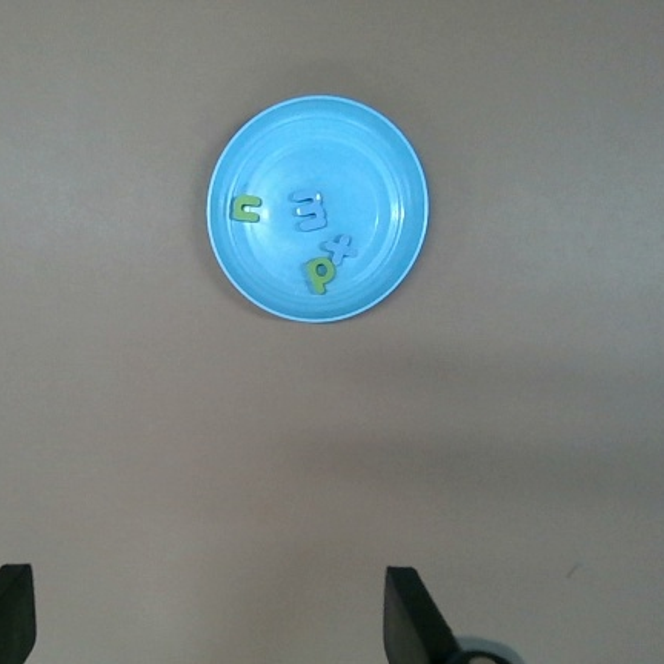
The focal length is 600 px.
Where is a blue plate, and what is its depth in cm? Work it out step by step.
Location: (318, 195)
Endpoints: (318, 97), (318, 322)
Size in pixels = 322 - 97 = 225 px
Actual size ≈ 19.9 cm
Distance = focal length · actual size / size in pixels = 600 · 19.9 / 225 = 53.1 cm
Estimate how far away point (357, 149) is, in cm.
54.0
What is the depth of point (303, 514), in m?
0.615
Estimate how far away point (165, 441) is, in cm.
60.7
